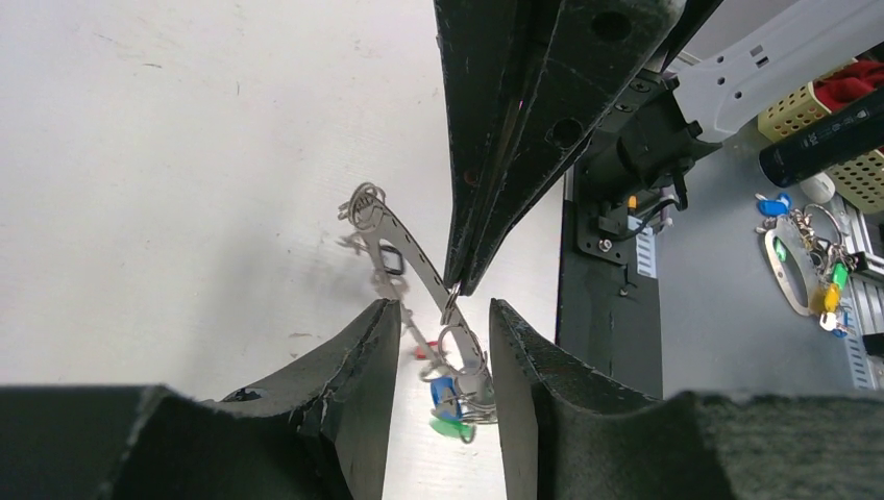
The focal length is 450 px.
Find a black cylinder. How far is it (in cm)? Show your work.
Location: (845, 134)
Edges: (818, 121), (840, 161)
Span in the image = √((840 − 818)² + (161 − 121)²) = 46 px
Actual span ≈ 6.1 cm
Distance from the camera = focal length × actual span ÷ span in the image = 450 × 6.1 ÷ 46 = 59.7 cm
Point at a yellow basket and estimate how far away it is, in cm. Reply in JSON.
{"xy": [857, 174], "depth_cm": 68.6}
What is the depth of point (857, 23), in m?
0.315
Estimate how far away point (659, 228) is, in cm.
54.5
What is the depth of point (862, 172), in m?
0.679
